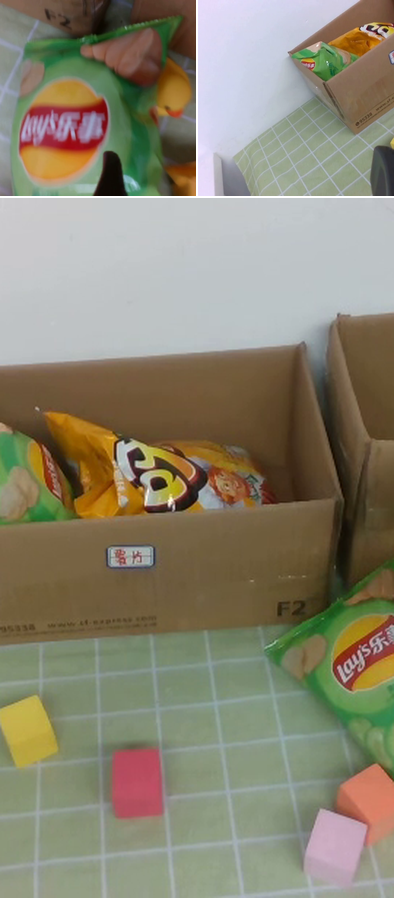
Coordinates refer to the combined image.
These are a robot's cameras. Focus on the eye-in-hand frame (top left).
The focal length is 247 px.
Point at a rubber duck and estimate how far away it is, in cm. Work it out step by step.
Pixel: (172, 96)
Edge pixels: (171, 116), (177, 65)
Apparent span = √((177 - 171)² + (116 - 65)²) = 51 px
Real span ≈ 4.1 cm
Distance from the camera = focal length × real span / apparent span = 247 × 4.1 / 51 = 19.9 cm
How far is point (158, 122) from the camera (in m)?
0.220
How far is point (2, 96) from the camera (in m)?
0.232
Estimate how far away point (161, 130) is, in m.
0.219
